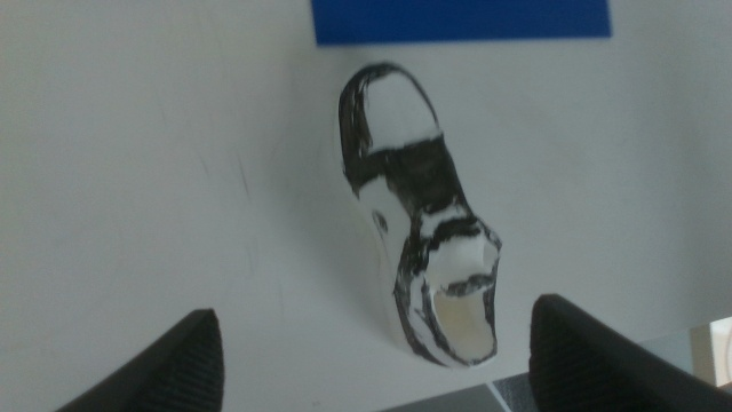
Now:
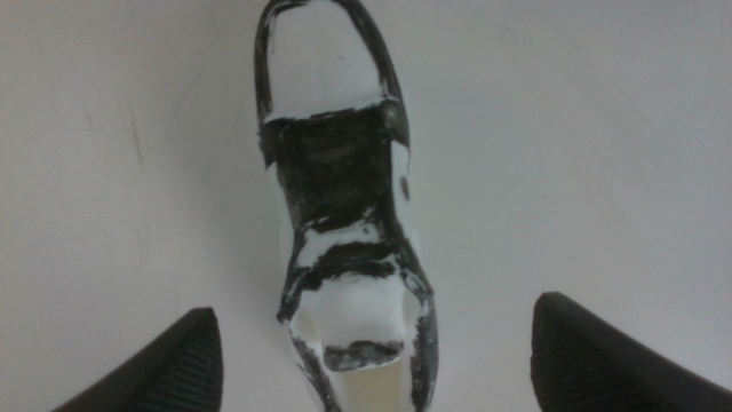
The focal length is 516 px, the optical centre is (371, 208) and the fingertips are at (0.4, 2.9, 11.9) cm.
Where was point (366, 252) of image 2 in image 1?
[462, 222]
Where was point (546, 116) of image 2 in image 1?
[510, 139]
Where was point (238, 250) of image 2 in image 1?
[325, 254]
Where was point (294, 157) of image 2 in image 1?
[399, 172]
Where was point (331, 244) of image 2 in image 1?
[439, 221]
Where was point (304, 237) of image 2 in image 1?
[421, 219]
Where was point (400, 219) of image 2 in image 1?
[469, 203]
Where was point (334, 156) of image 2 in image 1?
[424, 168]
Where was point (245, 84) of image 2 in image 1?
[322, 133]
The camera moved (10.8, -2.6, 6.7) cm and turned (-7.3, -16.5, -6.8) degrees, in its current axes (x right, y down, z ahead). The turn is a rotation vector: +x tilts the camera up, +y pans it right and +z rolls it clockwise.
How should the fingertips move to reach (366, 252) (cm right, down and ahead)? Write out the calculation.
Match in image 1: (462, 222)
Lens distortion: small
With the camera's turn undone = (462, 222) rotated by (7.3, 16.5, 6.8) degrees = (630, 175)
Shift in x = 630 - 366 = 264 px
Pixels from centre = 630 - 371 = 259 px
Depth = (focal length · move right - pixels from centre · move ahead) / shift = (516 · 10.8 - 259 · 6.7) / 264 = (5572.8 - 1735.3) / 264 = 3837.5 / 264 = 14.5 cm
Right of the camera = (x - centre x) · depth / focal length = (366 - 371) · 14.5 / 516 = -0.1 cm
Down from the camera = (y - centre y) · depth / focal length = (252 - 208) · 14.5 / 516 = 1.2 cm
From the fingertips = (right, down, depth) - fingertips = (-0.1, 1.2, 14.5) - (0.4, 2.9, 11.9) = (-0.5, -1.7, 2.6) cm
Would closing now pinch that exact spot? no
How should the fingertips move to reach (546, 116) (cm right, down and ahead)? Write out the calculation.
Match in image 1: (510, 139)
Lens distortion: small
With the camera's turn undone = (510, 139) rotated by (7.3, 16.5, 6.8) degrees = (708, 86)
Shift in x = 708 - 546 = 162 px
Pixels from centre = 708 - 371 = 337 px
Depth = (focal length · move right - pixels from centre · move ahead) / shift = (516 · 10.8 - 337 · 6.7) / 162 = (5572.8 - 2257.9) / 162 = 3314.9 / 162 = 20.5 cm
Right of the camera = (x - centre x) · depth / focal length = (546 - 371) · 20.5 / 516 = 7.0 cm
Down from the camera = (y - centre y) · depth / focal length = (116 - 208) · 20.5 / 516 = -3.7 cm
From the fingertips = (right, down, depth) - fingertips = (7.0, -3.7, 20.5) - (0.4, 2.9, 11.9) = (6.6, -6.6, 8.6) cm
Would closing now pinch that exact spot? no
